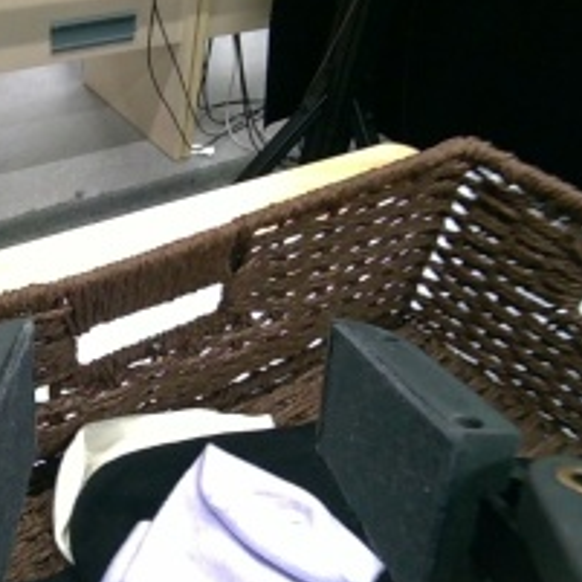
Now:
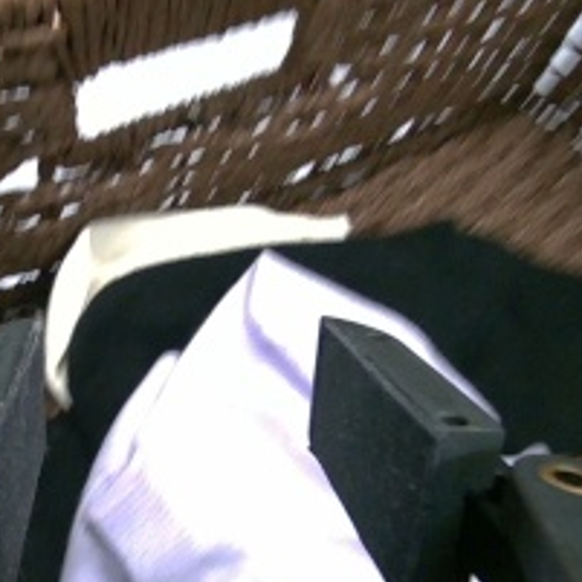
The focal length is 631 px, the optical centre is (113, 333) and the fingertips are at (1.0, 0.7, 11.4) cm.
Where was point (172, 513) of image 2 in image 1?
out of view
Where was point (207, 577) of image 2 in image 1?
out of view
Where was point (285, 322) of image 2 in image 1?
[228, 490]
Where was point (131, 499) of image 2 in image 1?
out of view
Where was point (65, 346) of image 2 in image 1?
[68, 516]
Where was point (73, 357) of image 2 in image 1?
[74, 525]
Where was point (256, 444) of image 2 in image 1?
out of view
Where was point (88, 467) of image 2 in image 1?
out of view
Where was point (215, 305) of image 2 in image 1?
[179, 479]
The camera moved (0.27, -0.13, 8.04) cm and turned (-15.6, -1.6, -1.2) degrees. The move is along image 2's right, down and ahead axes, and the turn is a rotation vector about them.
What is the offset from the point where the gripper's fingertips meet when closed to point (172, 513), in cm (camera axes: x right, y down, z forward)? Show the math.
In image 1: out of view, so can't triangulate
Estimated depth ≈ 14.9 cm
Right of the camera = (x - centre x) * depth / focal length = (172 - 113) * 14.9 / 631 = 1.4 cm
Down from the camera = (y - centre y) * depth / focal length = (513 - 333) * 14.9 / 631 = 4.3 cm
From the fingertips = (right, down, depth) - fingertips = (1.4, 4.3, 14.9) - (1.0, 0.7, 11.4) = (0.4, 3.6, 3.5) cm
Between the fingers? no
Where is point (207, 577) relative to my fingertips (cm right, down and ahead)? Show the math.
In image 1: out of view, so can't triangulate
Estimated depth ≈ 15.1 cm
Right of the camera = (x - centre x) * depth / focal length = (207 - 113) * 15.1 / 631 = 2.2 cm
Down from the camera = (y - centre y) * depth / focal length = (577 - 333) * 15.1 / 631 = 5.8 cm
From the fingertips = (right, down, depth) - fingertips = (2.2, 5.8, 15.1) - (1.0, 0.7, 11.4) = (1.2, 5.1, 3.7) cm
Between the fingers? no
